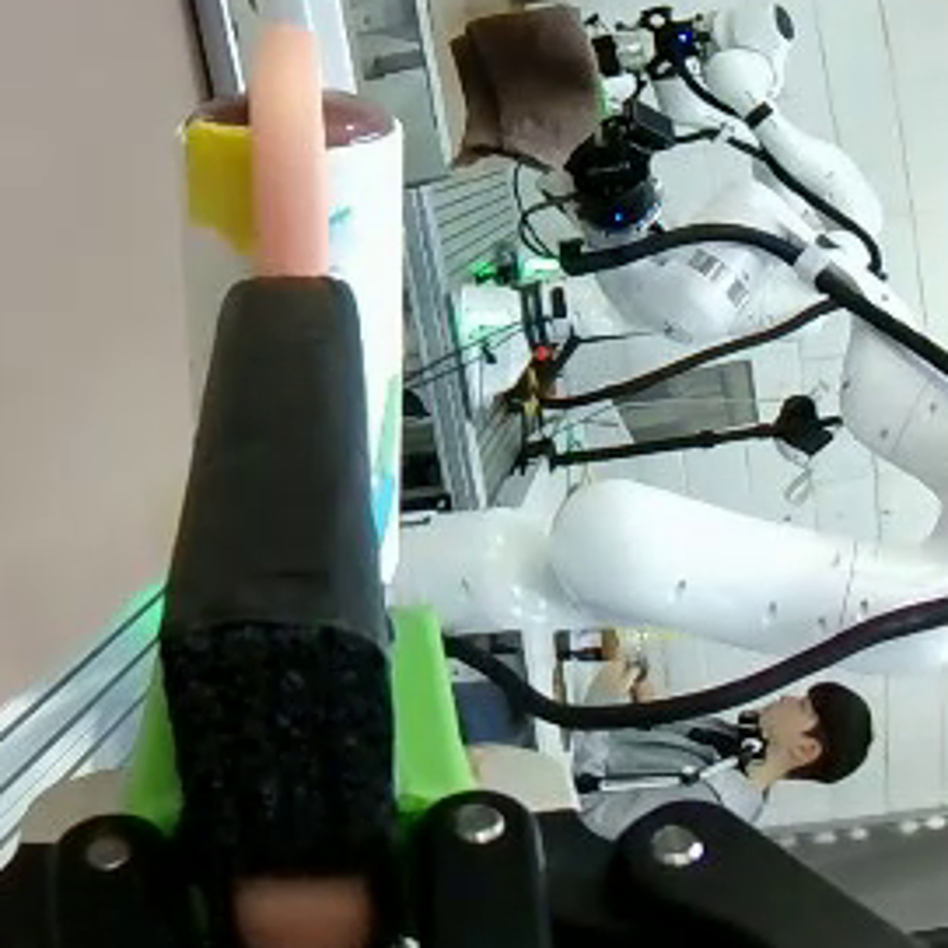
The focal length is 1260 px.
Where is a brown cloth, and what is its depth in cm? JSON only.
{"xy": [526, 64], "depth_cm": 101.9}
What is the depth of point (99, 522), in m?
0.631
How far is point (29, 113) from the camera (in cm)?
60.7
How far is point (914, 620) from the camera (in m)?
0.952
